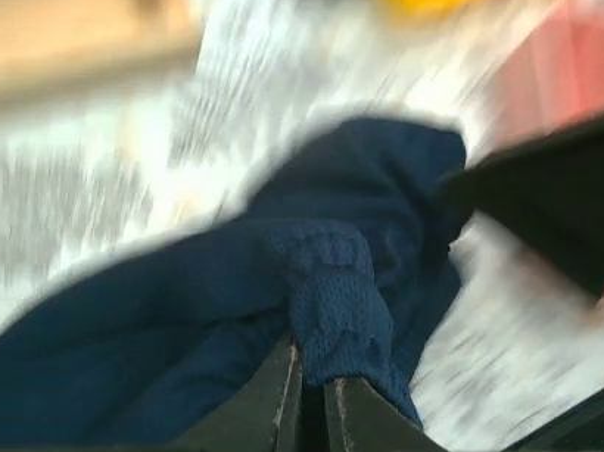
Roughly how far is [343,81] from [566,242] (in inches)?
11.78

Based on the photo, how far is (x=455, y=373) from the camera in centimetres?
43.8

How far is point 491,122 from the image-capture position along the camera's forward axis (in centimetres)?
50.7

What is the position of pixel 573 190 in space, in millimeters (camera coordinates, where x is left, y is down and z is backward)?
(-98, -13, -206)

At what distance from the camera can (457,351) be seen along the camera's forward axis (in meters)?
0.444

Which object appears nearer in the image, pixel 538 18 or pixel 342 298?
pixel 342 298

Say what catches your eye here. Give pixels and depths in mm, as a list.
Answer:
- shorts (153, 320): 248 mm

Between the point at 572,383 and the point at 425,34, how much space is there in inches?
12.69

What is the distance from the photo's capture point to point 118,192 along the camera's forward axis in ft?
1.333

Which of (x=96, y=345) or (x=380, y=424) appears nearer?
(x=380, y=424)

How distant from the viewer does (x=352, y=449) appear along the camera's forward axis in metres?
0.076

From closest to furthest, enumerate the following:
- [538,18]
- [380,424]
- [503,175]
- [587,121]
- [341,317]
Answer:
[380,424] < [341,317] < [587,121] < [503,175] < [538,18]

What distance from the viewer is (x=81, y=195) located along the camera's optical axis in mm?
399

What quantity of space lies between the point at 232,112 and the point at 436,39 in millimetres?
199

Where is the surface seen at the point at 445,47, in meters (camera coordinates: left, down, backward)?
(-0.125, -0.154, -0.514)

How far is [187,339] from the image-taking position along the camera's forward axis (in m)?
0.235

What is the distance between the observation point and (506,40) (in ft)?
1.755

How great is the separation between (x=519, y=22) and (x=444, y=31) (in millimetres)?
83
